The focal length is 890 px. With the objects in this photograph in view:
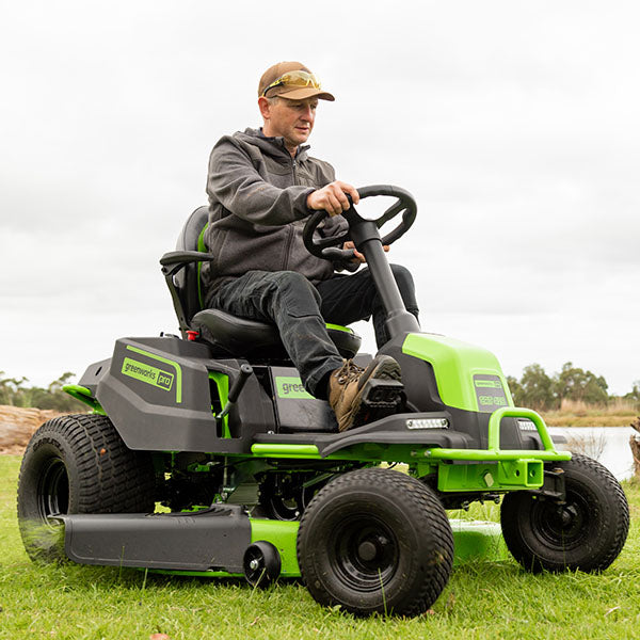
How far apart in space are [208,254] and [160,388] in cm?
63

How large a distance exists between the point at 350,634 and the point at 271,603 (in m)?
0.52

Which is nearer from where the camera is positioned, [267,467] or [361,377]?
[361,377]

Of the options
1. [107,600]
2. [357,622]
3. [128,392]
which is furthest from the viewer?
[128,392]

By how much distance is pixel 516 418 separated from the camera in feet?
10.6

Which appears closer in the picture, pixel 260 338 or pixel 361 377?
pixel 361 377

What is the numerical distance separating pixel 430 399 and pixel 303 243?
3.58 ft

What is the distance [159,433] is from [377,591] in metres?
1.27

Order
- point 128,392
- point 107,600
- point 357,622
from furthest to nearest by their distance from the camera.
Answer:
point 128,392 > point 107,600 > point 357,622

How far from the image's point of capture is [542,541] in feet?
11.7

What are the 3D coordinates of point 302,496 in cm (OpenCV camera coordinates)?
(-8, 76, 382)

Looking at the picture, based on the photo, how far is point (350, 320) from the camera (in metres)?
4.06

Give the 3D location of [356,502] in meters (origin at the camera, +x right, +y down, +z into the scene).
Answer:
(0.12, 0.60, 2.90)

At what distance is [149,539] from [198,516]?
212mm

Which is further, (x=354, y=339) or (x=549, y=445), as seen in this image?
(x=354, y=339)

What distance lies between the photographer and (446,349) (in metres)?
3.18

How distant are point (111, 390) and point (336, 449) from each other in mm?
1364

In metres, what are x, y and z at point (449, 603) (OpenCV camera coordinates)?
(0.44, 0.96, 3.01)

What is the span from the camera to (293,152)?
4.28 m

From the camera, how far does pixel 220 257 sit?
4004 mm

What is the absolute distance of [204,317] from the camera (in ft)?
12.9

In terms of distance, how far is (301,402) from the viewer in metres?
3.72

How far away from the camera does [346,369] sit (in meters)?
3.26
